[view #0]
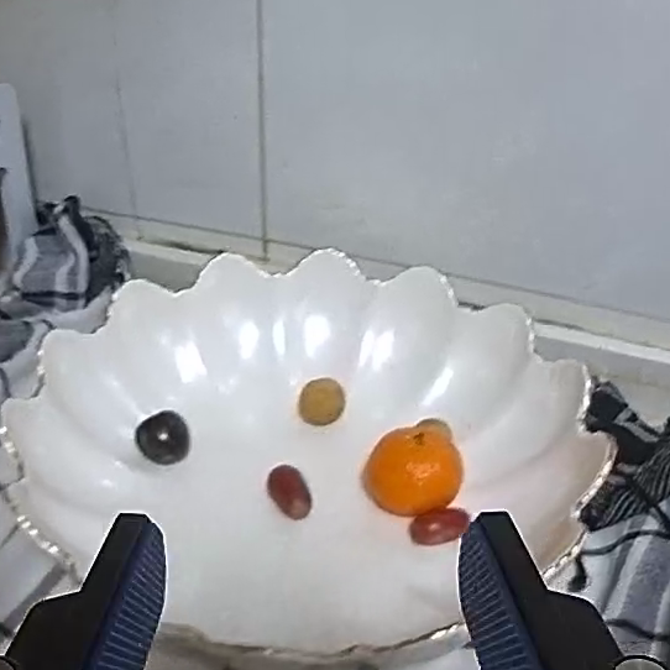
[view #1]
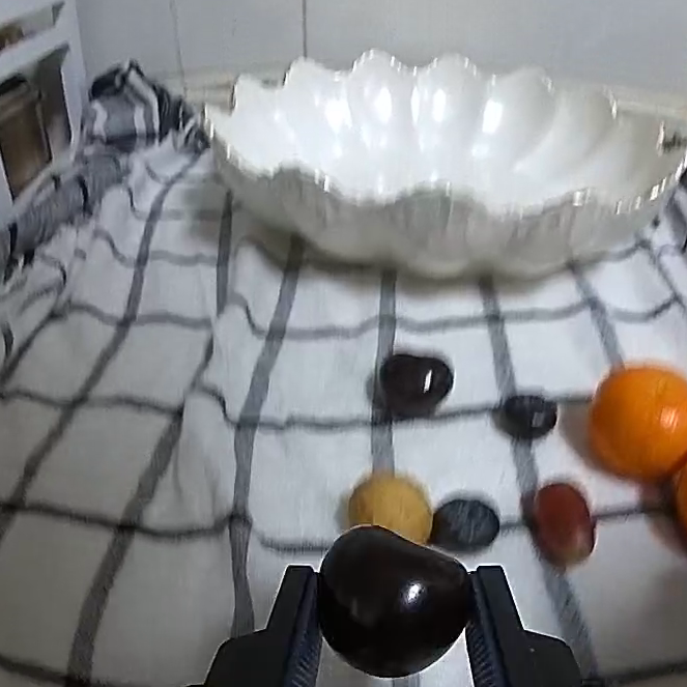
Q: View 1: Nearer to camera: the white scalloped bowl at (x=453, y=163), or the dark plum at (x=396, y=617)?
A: The dark plum is the nearer one.
